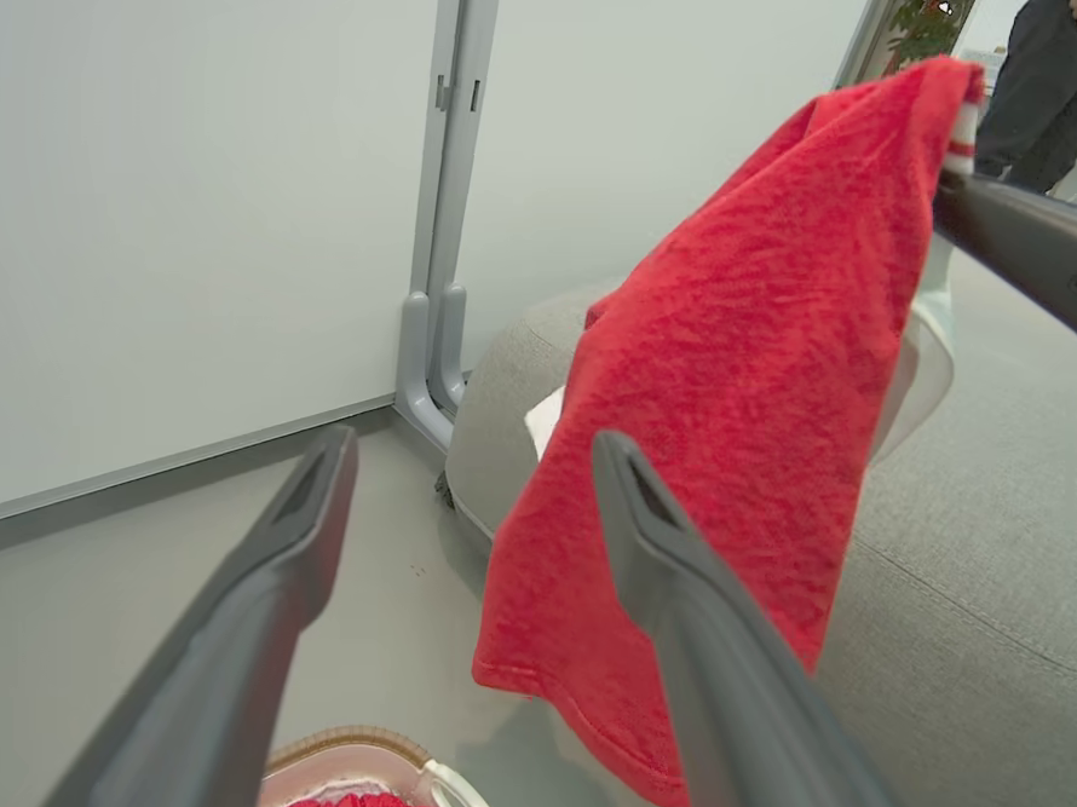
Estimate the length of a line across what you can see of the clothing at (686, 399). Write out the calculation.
Actual size ≈ 9.8 cm
Edges: (573, 364), (868, 456)
Size in pixels = √((868 − 573)² + (456 − 364)²) = 309 px
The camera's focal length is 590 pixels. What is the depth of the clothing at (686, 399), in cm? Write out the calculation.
Depth = focal length × actual size / size in pixels = 590 × 9.8 / 309 = 18.7 cm
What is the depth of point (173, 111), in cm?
51.9
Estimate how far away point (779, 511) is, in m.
0.190
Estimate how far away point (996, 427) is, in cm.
45.3
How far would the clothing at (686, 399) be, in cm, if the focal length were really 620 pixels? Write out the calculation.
Depth = focal length × actual size / size in pixels = 620 × 9.8 / 309 = 19.7 cm
